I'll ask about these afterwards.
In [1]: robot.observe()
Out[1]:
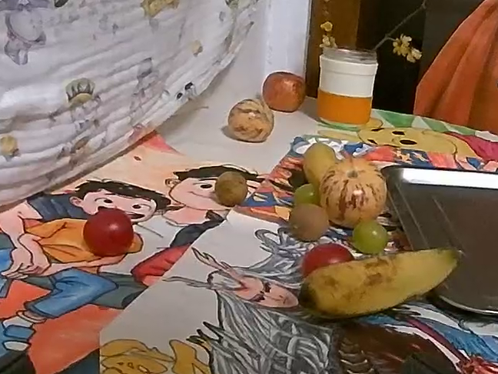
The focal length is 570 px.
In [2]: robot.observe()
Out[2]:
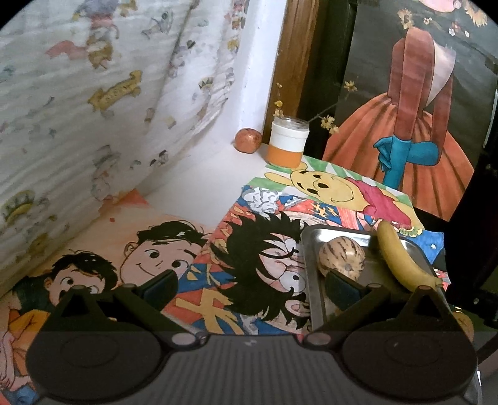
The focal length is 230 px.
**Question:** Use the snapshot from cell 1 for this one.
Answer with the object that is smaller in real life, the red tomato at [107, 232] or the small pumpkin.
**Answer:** the red tomato

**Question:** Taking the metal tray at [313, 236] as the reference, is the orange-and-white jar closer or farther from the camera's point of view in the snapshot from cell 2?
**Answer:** farther

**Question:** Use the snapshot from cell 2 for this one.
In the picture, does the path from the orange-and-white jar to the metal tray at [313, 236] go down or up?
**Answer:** down

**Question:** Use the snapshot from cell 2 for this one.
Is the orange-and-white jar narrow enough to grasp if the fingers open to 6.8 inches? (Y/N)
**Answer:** Y

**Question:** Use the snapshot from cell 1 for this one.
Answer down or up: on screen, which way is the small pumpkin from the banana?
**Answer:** up

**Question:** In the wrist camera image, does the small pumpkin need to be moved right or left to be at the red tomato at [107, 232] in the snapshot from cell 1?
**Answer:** left

